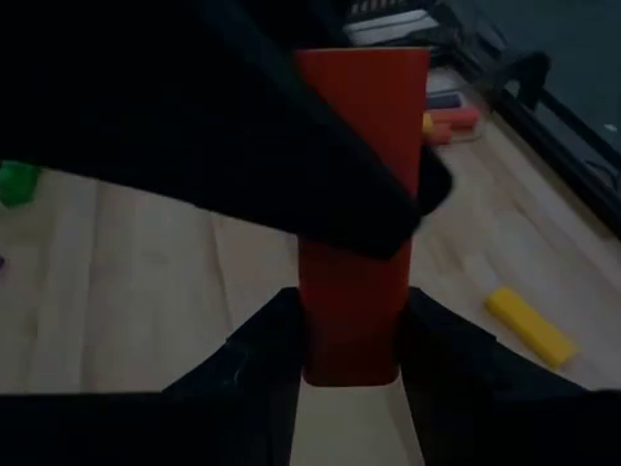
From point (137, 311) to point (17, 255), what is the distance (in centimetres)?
17.9

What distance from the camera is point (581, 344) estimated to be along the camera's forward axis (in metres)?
0.352

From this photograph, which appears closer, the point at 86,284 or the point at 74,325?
the point at 74,325

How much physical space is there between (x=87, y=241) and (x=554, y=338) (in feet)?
1.560

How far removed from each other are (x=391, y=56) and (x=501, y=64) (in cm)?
57.1

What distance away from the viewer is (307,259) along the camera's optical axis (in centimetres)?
8.9

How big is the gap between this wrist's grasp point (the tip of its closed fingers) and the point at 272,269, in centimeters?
32.3

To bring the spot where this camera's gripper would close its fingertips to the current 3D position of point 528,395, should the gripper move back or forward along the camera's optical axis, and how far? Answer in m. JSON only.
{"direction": "back", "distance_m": 0.052}

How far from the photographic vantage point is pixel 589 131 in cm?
178.1

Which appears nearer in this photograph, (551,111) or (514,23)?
(551,111)

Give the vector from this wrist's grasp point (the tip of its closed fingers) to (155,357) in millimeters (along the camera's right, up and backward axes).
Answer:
(-149, -93, -269)

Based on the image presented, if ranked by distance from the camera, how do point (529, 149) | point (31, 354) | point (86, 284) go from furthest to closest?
point (529, 149) > point (86, 284) > point (31, 354)

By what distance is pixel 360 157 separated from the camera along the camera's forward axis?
0.218 ft

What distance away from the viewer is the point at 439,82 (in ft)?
2.002

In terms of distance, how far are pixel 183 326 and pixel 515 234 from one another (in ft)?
1.120

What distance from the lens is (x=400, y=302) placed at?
95 mm

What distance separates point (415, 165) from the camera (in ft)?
0.268

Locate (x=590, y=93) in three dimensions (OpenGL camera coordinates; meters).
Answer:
(1.299, 0.645, -1.949)

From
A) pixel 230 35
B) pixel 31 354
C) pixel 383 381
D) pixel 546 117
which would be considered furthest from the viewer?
pixel 546 117

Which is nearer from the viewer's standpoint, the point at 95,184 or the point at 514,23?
the point at 95,184

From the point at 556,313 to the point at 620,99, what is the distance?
205.9 cm

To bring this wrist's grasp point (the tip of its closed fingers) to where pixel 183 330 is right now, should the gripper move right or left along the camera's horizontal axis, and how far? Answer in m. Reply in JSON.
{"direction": "left", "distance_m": 0.129}

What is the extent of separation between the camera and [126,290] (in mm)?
427

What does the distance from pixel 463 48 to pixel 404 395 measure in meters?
0.517

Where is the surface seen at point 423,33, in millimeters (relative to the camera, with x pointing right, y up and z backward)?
(179, 317, -668)

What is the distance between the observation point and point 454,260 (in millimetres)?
416

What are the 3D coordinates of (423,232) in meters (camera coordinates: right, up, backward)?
(0.118, 0.001, -0.441)
